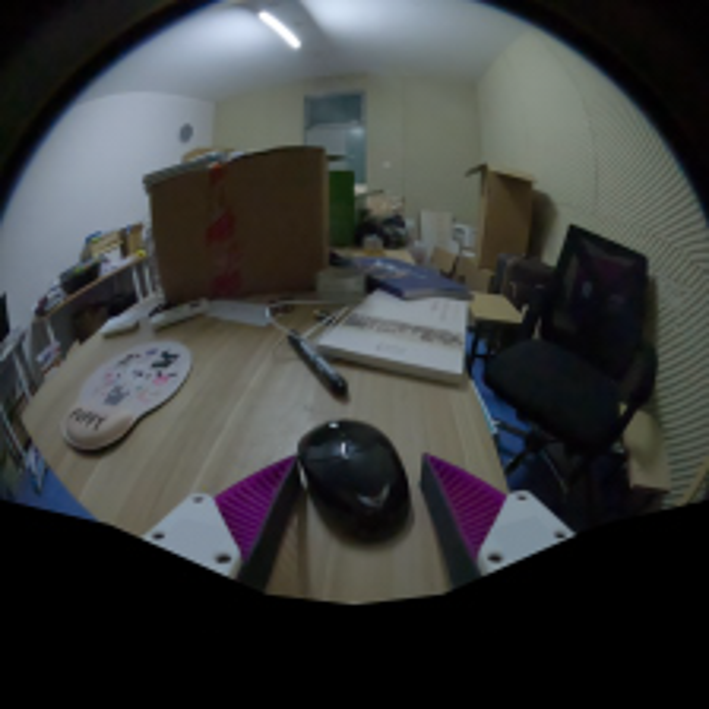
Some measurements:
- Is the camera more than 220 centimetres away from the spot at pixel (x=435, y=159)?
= yes
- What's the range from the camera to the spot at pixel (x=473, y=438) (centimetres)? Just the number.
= 22.7
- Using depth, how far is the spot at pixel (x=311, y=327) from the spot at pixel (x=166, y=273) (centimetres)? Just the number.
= 42.8
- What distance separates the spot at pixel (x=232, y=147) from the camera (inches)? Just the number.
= 115.4
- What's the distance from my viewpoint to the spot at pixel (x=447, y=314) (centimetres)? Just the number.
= 42.7
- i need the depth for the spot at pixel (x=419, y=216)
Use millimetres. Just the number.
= 2973
